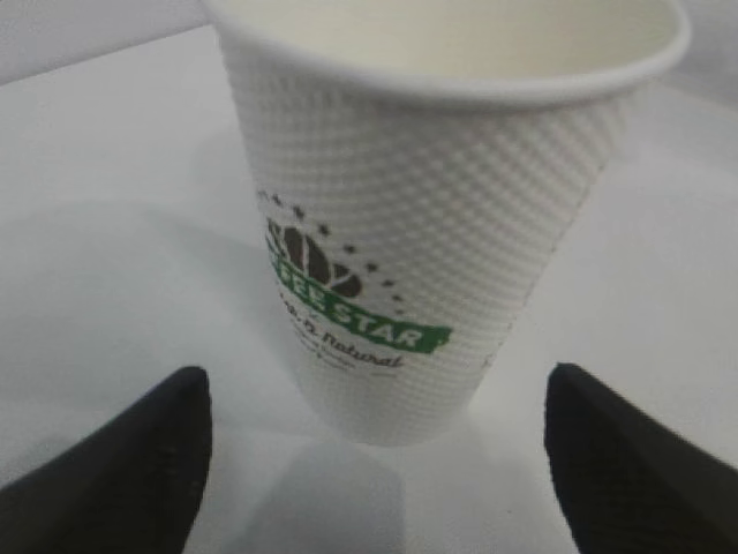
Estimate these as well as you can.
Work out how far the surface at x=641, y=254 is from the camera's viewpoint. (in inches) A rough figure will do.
Roughly 10 inches.
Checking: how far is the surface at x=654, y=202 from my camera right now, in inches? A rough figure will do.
About 11 inches from the camera.
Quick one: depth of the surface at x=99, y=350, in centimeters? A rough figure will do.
About 19 centimeters.
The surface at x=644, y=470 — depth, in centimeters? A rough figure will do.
About 8 centimeters from the camera.
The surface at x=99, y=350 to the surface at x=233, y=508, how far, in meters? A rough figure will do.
I'd say 0.07 meters.
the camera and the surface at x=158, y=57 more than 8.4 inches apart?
yes
